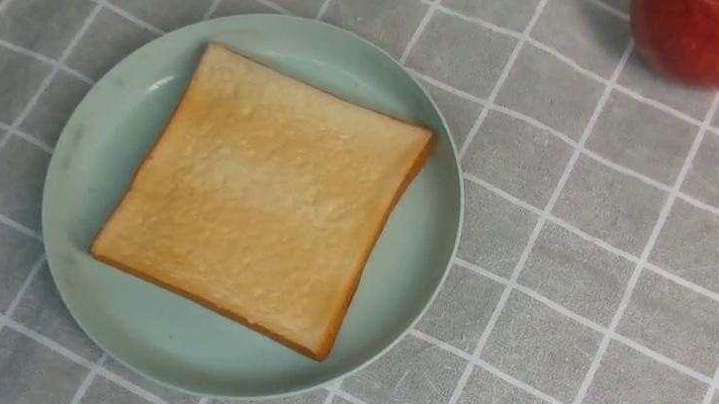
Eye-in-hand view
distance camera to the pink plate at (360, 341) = Not in the image.
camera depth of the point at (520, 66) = 0.444 metres.
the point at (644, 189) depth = 0.423 metres.
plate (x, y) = (106, 133)
